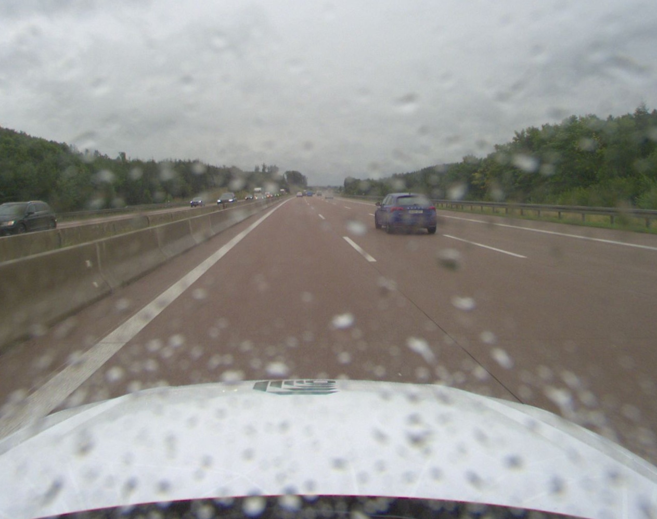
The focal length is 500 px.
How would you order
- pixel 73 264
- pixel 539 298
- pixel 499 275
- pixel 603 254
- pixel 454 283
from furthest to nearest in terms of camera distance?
pixel 603 254 → pixel 499 275 → pixel 454 283 → pixel 539 298 → pixel 73 264

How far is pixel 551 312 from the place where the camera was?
660cm

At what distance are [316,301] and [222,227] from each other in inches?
531

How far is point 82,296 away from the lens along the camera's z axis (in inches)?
267

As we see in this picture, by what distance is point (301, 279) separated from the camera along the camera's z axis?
8935 millimetres

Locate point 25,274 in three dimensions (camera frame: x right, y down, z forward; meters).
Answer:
(-3.46, 0.17, 5.56)

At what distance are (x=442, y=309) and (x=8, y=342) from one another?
16.3 ft

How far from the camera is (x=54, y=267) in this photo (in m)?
6.25

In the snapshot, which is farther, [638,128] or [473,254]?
[638,128]

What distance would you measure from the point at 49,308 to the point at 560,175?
259 ft

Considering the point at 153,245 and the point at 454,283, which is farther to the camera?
the point at 153,245

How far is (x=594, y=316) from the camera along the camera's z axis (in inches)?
251

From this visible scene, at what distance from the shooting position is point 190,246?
44.5ft

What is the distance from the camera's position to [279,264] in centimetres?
1063

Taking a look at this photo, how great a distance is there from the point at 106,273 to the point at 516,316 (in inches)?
234

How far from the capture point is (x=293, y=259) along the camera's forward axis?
11383mm

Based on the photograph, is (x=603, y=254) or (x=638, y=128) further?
(x=638, y=128)

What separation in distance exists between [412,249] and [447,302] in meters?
6.35

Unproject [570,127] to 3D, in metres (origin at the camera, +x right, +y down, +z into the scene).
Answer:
(35.40, -19.45, 75.69)

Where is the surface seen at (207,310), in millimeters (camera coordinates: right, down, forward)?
(-1610, 633, 6659)

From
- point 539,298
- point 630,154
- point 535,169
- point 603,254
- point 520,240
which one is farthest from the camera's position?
point 535,169

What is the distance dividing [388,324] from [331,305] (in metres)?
1.21

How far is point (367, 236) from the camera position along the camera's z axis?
17.2m
